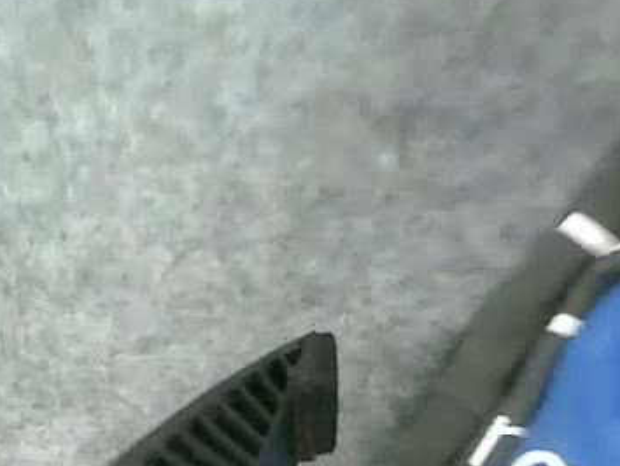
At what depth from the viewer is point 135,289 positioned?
0.582ft

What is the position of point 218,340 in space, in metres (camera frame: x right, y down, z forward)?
(-0.020, 0.024, 0.179)

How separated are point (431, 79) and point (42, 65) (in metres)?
0.082

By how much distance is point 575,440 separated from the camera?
0.530 feet

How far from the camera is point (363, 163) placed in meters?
0.175

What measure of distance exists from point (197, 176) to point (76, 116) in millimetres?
28

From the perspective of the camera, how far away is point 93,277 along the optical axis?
0.580 feet

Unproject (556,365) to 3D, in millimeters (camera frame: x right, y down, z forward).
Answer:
(53, 29, 166)

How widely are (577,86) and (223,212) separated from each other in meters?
0.084

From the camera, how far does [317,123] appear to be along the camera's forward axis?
174 mm

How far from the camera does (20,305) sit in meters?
0.177

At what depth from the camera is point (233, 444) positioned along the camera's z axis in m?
0.105

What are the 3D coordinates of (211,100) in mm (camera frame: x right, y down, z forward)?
(-21, -29, 173)

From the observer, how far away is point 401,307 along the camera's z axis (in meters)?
0.179

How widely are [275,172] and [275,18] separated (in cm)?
3.3

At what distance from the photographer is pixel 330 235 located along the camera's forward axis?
0.177 m

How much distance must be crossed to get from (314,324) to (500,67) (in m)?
0.071

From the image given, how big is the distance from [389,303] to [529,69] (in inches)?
2.43
